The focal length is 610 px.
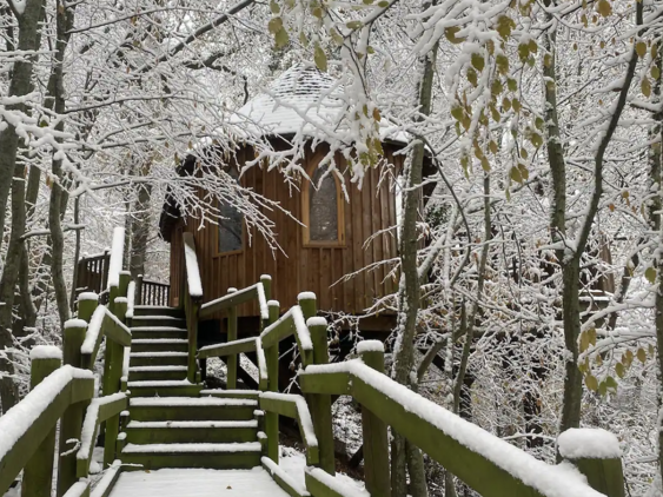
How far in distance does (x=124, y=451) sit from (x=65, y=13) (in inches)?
161

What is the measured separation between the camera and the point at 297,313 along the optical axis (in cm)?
487

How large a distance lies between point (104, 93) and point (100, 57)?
38cm

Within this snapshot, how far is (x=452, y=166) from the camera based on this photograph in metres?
9.91

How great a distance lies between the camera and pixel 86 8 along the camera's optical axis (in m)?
6.79

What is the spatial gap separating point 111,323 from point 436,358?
7.85m

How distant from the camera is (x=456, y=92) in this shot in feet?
7.18

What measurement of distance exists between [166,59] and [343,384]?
4717 millimetres

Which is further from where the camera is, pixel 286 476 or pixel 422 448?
pixel 286 476

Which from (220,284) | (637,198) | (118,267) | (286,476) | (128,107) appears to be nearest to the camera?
(286,476)

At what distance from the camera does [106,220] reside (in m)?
9.84

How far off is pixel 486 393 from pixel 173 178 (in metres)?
7.75

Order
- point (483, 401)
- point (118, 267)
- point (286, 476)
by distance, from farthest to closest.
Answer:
point (483, 401)
point (118, 267)
point (286, 476)

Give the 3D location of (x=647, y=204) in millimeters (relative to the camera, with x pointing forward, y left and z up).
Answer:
(3543, -1776, 249)

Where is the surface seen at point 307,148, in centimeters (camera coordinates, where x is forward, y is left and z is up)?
(974, 38, 159)

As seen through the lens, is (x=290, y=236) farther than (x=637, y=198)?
Yes

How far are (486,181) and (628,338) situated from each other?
220 cm

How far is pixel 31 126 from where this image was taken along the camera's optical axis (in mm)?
3733

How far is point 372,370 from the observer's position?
9.47 feet

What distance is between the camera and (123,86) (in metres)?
6.51

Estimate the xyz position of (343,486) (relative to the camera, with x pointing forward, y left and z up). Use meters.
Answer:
(3.07, -0.06, -1.20)

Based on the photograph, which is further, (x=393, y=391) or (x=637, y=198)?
(x=637, y=198)

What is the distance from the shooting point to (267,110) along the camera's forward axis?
424 inches
